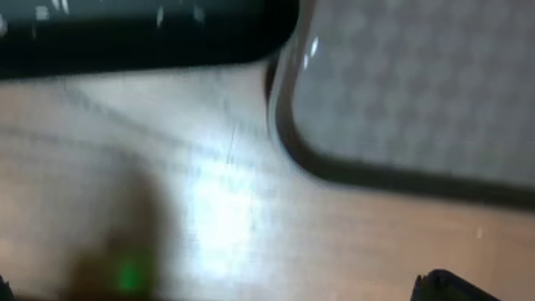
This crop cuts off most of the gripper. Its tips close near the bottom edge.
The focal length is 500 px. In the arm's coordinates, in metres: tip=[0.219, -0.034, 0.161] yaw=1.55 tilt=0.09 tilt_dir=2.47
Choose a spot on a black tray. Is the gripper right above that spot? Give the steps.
Black tray: at (228, 23)
Spot straight below the gripper: (189, 62)
Offset right in the picture ≈ 0.020 m
Offset up in the picture ≈ 0.020 m
Picture right, in the arm's axes = (cos(yaw), sin(yaw)) = (cos(1.55), sin(1.55)) = (0.021, 1.000)
Picture up, in the arm's axes = (-sin(yaw), cos(yaw)) = (-1.000, 0.021)
Move = offset right * picture right + offset up * picture up = 0.020 * (0.021, 1.000) + 0.020 * (-1.000, 0.021) = (-0.020, 0.020) m
Goal = tip + move = (0.219, -0.034) + (-0.020, 0.020) = (0.199, -0.014) m
Length of the move = sqrt((-0.020)^2 + 0.020^2) = 0.028 m
Lined up (within 0.02 m)? 0.028 >= 0.02, so no
